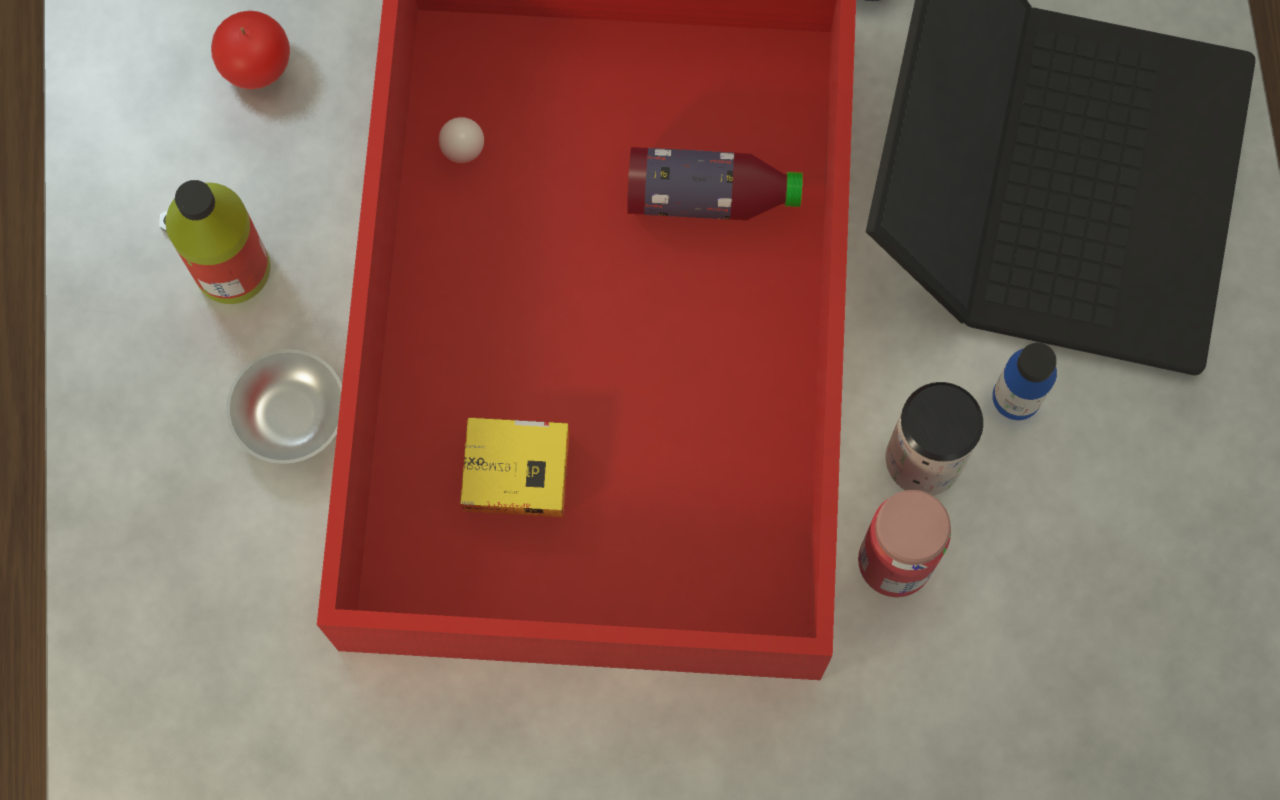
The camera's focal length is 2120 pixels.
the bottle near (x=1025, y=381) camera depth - 1.73 m
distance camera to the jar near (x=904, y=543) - 1.65 m
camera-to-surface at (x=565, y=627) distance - 1.64 m
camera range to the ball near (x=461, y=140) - 1.85 m
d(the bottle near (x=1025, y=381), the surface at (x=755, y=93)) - 0.37 m
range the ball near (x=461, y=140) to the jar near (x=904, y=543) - 0.53 m
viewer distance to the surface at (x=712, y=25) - 1.92 m
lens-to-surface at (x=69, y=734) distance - 1.74 m
